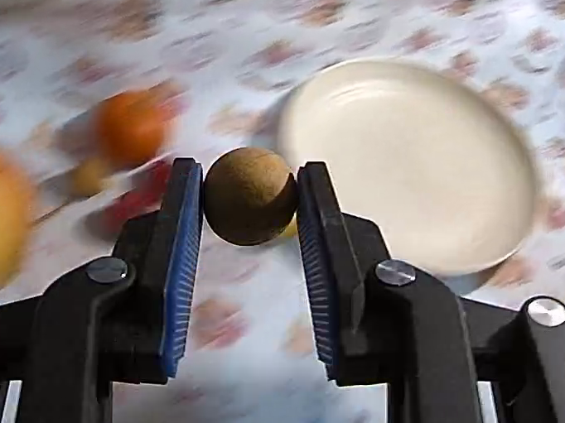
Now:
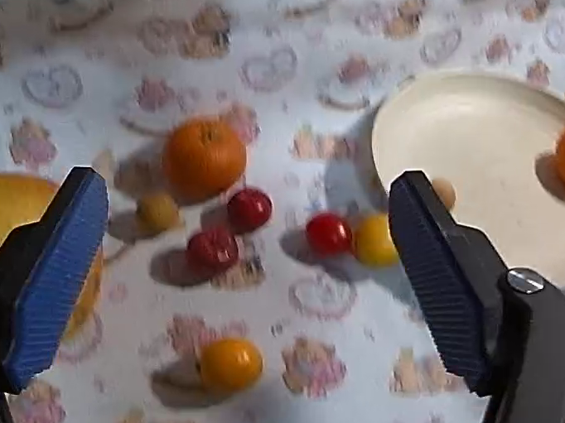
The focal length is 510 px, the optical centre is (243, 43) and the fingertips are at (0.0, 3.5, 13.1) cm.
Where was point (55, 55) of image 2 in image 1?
[3, 31]
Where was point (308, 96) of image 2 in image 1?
[231, 75]
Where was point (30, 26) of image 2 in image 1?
out of view
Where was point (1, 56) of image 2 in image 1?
out of view
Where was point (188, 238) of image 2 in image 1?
[111, 202]
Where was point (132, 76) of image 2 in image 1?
[71, 52]
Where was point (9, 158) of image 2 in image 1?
out of view
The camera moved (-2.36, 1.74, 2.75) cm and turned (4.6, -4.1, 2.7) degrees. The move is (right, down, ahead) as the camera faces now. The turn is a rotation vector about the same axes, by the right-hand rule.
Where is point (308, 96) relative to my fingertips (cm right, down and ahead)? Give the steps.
In image 1: (231, 75)
Lens distortion: small
Without the rotation = (231, 75) rotated by (-4.6, 4.1, -2.7) degrees = (270, 116)
Parallax in x = 270 - 308 = -38 px
Pixels from centre = 270 - 243 = 27 px
Depth = (focal length × move right - pixels from centre × move ahead) / parallax = (510 × (-2.36) - 27 × 2.75) / (-38) = (-1203.6 - 74.25) / (-38) = -1277.85 / (-38) = 33.6 cm
Right of the camera = (x - centre x) × depth / focal length = (308 - 243) × 33.6 / 510 = 4.3 cm
Down from the camera = (y - centre y) × depth / focal length = (96 - 43) × 33.6 / 510 = 3.5 cm
From the fingertips = (right, down, depth) - fingertips = (4.3, 3.5, 33.6) - (0.0, 3.5, 13.1) = (4.3, 0.0, 20.5) cm
Between the fingers? no
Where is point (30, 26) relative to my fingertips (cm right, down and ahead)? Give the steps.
In image 1: out of view, so can't triangulate
Depth ≈ 26.2 cm
Right of the camera ≈ -11.7 cm
Down from the camera ≈ -0.9 cm
From the fingertips = (right, down, depth) - fingertips = (-11.7, -0.9, 26.2) - (0.0, 3.5, 13.1) = (-11.7, -4.4, 13.1) cm
Between the fingers? no
